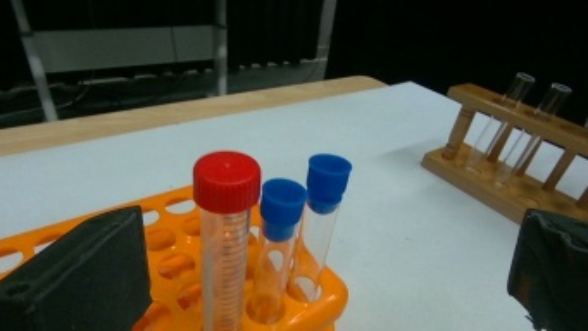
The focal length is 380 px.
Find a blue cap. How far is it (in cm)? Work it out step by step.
Position in the image: (283, 193)
Edge pixels: (283, 180), (283, 240)
Size in pixels = 240 − 180 = 60 px
Physical size ≈ 2.2 cm
Distance from the camera = focal length × physical size / size in pixels = 380 × 2.2 / 60 = 13.9 cm
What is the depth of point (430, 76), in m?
1.152
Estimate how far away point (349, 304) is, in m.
0.240
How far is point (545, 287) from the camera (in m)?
0.076
